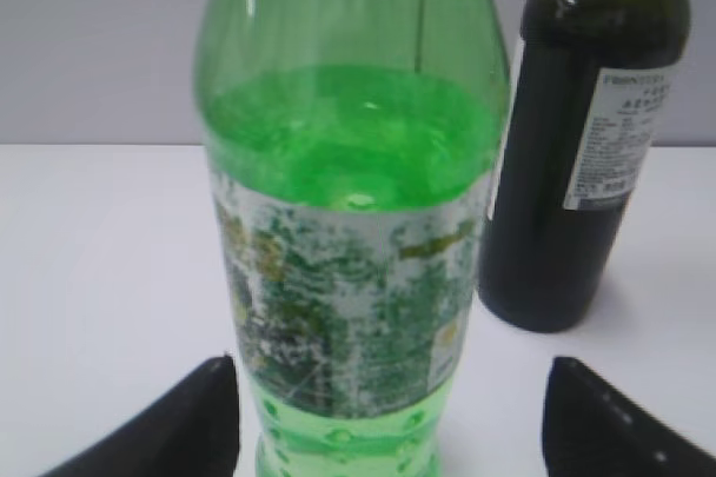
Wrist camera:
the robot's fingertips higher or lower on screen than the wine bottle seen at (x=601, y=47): lower
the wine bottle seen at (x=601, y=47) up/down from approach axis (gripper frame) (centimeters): 6.6 up
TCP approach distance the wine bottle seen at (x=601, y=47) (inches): 4.2
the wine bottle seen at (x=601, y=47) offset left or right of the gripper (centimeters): 7.2 right
